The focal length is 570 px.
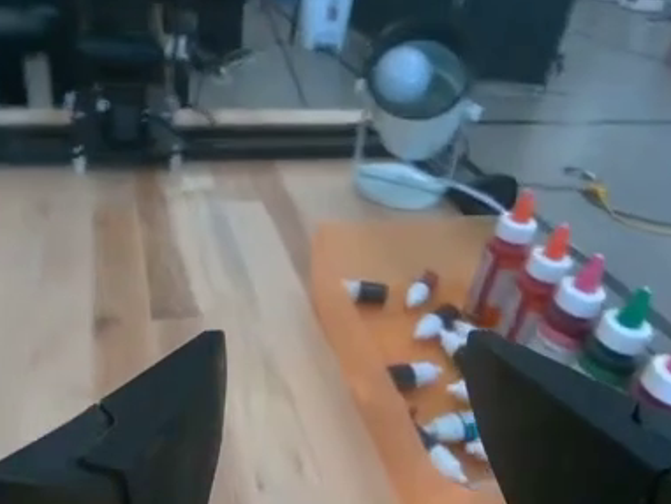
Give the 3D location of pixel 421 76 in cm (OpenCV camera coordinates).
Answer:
(8.6, -17.6, 58.4)

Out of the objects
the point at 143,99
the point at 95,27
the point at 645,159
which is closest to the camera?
the point at 95,27

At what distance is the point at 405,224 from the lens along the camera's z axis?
0.495 metres

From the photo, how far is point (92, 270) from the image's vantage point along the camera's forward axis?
0.478 meters

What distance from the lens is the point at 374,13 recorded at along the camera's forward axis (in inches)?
154.22

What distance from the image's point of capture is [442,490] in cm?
28.5

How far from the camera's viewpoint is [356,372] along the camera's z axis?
389 mm

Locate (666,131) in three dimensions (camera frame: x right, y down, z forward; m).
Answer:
(2.123, -0.777, 3.833)

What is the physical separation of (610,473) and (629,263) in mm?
2589

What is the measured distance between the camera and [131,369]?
0.394 m

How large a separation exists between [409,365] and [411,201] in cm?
28.6

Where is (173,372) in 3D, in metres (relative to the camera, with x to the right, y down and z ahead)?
(-0.024, 0.018, 0.084)

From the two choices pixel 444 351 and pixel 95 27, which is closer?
pixel 444 351

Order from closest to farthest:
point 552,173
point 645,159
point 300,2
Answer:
point 552,173 → point 645,159 → point 300,2

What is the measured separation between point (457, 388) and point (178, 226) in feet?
1.008

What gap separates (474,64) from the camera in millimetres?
592

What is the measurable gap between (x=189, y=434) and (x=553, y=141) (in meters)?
3.643

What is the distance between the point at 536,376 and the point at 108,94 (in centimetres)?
63.6

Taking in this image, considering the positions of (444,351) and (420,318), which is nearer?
(444,351)

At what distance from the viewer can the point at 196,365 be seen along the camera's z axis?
0.287 feet

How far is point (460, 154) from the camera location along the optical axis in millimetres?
667

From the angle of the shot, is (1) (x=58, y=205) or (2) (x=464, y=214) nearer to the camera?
(1) (x=58, y=205)

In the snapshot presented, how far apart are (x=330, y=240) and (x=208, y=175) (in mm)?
252
